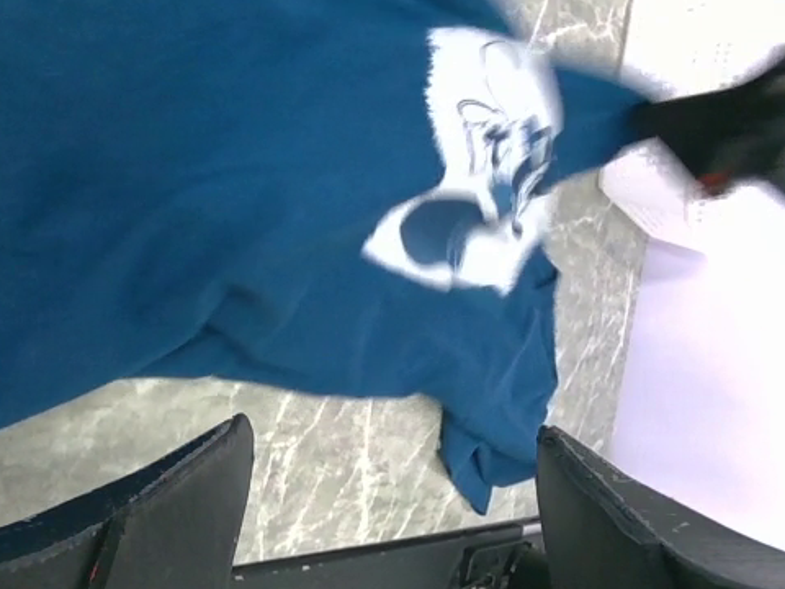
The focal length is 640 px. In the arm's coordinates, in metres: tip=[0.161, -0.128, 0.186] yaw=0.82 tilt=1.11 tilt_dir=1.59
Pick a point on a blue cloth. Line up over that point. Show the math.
Blue cloth: at (156, 159)
Going straight down, the gripper lands at: (41, 351)
Error right in the image ≈ 0.055 m
Error up in the image ≈ 0.075 m
Image right, in the arm's axes = (cos(yaw), sin(yaw)) = (cos(0.82), sin(0.82)) = (0.682, 0.731)
Image up, in the arm's axes = (-sin(yaw), cos(yaw)) = (-0.731, 0.682)
Move = error right × image right + error up × image up = 0.055 × (0.682, 0.731) + 0.075 × (-0.731, 0.682) = (-0.017, 0.091) m
Target = tip + move = (0.161, -0.128) + (-0.017, 0.091) = (0.144, -0.037) m
Length of the move = √((-0.017)² + 0.091²) = 0.093 m
Lined up before moving (within 0.02 m)? 0.093 ≥ 0.02, so no
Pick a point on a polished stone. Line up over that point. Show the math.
Polished stone: at (345, 475)
Going straight down, the gripper lands at: (41, 351)
Error right in the image ≈ 0.182 m
Error up in the image ≈ -0.112 m
Image right, in the arm's axes = (cos(yaw), sin(yaw)) = (cos(0.82), sin(0.82)) = (0.682, 0.731)
Image up, in the arm's axes = (-sin(yaw), cos(yaw)) = (-0.731, 0.682)
Move = error right × image right + error up × image up = 0.182 × (0.682, 0.731) + (-0.112) × (-0.731, 0.682) = (0.206, 0.057) m
Target = tip + move = (0.161, -0.128) + (0.206, 0.057) = (0.367, -0.071) m
Length of the move = √(0.206² + 0.057²) = 0.214 m
Lined up before moving (within 0.02 m)? 0.214 ≥ 0.02, so no
